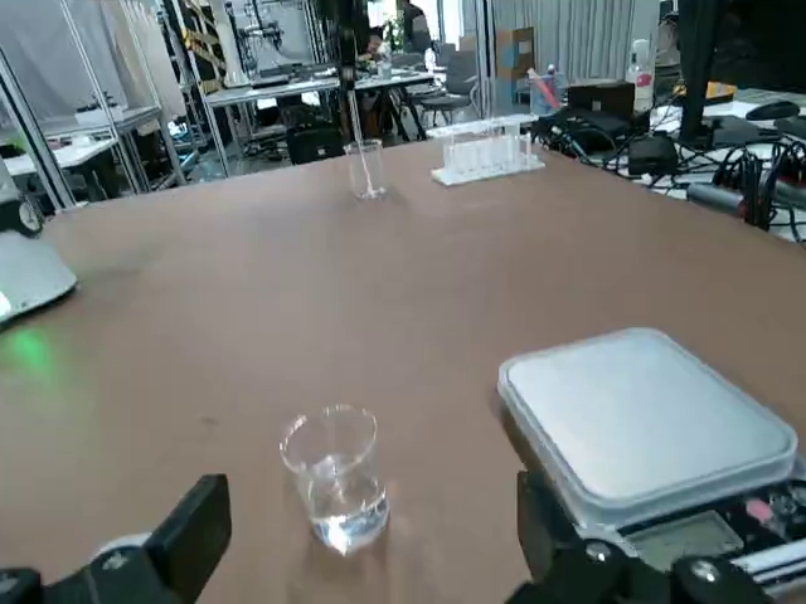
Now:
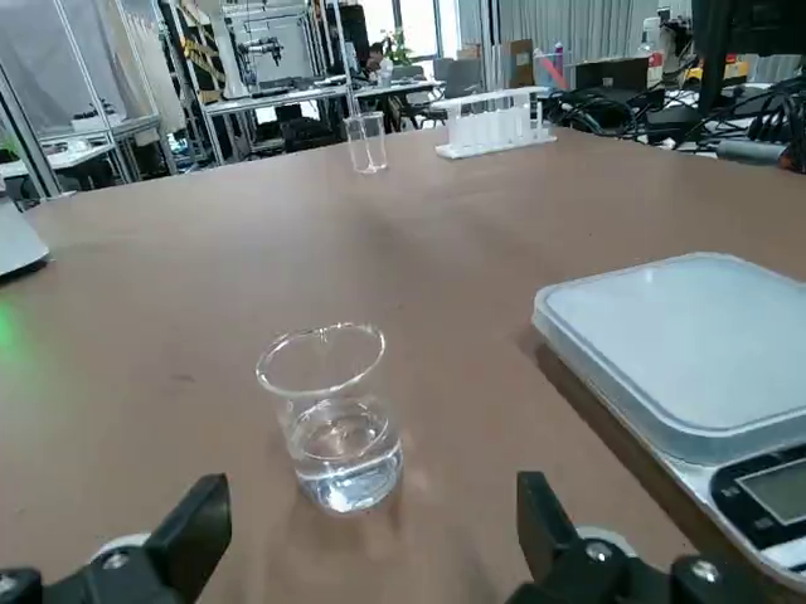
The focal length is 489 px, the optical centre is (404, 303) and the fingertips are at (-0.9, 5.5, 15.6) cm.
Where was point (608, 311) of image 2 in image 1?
[556, 387]
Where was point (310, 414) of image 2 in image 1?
[319, 471]
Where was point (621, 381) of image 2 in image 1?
[554, 456]
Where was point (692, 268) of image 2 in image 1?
[629, 345]
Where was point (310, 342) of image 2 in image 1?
[319, 419]
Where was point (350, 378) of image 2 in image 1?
[352, 457]
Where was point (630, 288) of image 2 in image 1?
[578, 364]
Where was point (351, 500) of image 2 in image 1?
[350, 538]
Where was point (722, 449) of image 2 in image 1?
[618, 516]
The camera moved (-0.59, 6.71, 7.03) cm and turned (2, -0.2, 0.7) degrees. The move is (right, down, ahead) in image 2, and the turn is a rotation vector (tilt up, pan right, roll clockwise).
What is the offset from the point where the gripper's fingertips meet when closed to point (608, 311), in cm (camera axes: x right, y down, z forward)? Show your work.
Same point in image 1: (556, 387)
Lens distortion: small
Without the rotation = (556, 387) rotated by (-2, 0.2, -0.7) degrees = (560, 403)
Parallax in y = 403 - 311 = 92 px
Pixels from centre = 403 - 303 = 100 px
Depth = (focal length * move down - pixels from centre * move ahead) / parallax = (489 * 6.71 - 100 * 7.03) / 92 = (3281.19 - 703) / 92 = 2578.19 / 92 = 28.0 cm
Right of the camera = (x - centre x) * depth / focal length = (608 - 404) * 28.0 / 489 = 11.7 cm
Down from the camera = (y - centre y) * depth / focal length = (311 - 303) * 28.0 / 489 = 0.5 cm
Offset = (right, down, depth) - fingertips = (11.7, 0.5, 28.0) - (-0.9, 5.5, 15.6) = (12.6, -5.0, 12.4) cm
Is that point where the fingertips would close? no
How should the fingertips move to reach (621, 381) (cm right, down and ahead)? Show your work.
Same point in image 1: (554, 456)
Lens distortion: small
Without the rotation = (554, 456) rotated by (-2, 0.2, -0.7) degrees = (560, 473)
Parallax in y = 473 - 381 = 92 px
Pixels from centre = 473 - 303 = 170 px
Depth = (focal length * move down - pixels from centre * move ahead) / parallax = (489 * 6.71 - 170 * 7.03) / 92 = (3281.19 - 1195.1) / 92 = 2086.09 / 92 = 22.7 cm
Right of the camera = (x - centre x) * depth / focal length = (621 - 404) * 22.7 / 489 = 10.1 cm
Down from the camera = (y - centre y) * depth / focal length = (381 - 303) * 22.7 / 489 = 3.6 cm
Offset = (right, down, depth) - fingertips = (10.1, 3.6, 22.7) - (-0.9, 5.5, 15.6) = (11.0, -1.9, 7.1) cm
Is that point where the fingertips would close? no
